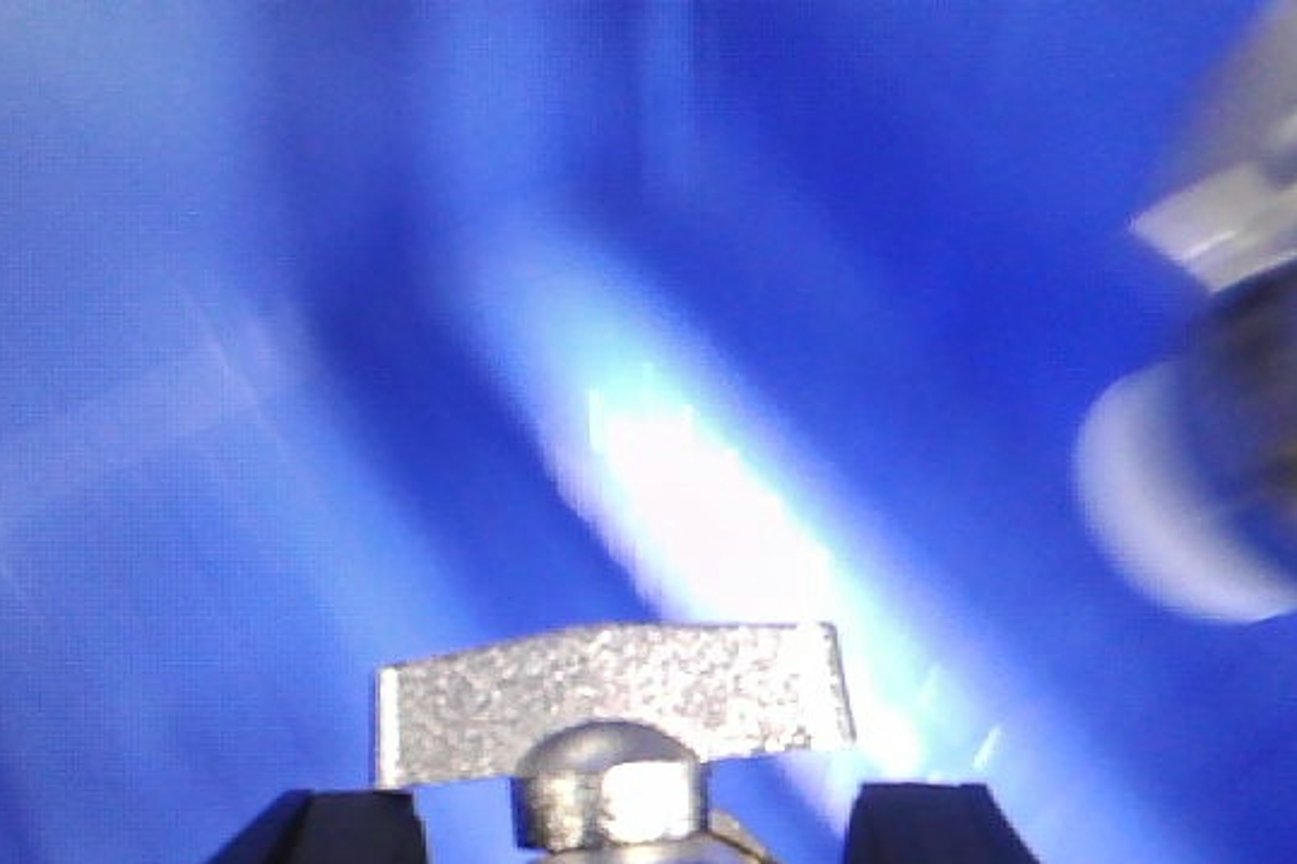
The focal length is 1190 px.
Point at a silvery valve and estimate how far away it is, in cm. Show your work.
Pixel: (602, 720)
Opposite edges: (376, 756), (848, 713)
Size in the image = √((848 − 376)² + (756 − 713)²) = 474 px
Physical size ≈ 4.6 cm
Depth = focal length × physical size / size in the image = 1190 × 4.6 / 474 = 11.5 cm
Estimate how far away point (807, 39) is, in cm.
37.2
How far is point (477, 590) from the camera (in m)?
0.327
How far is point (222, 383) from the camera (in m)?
0.365
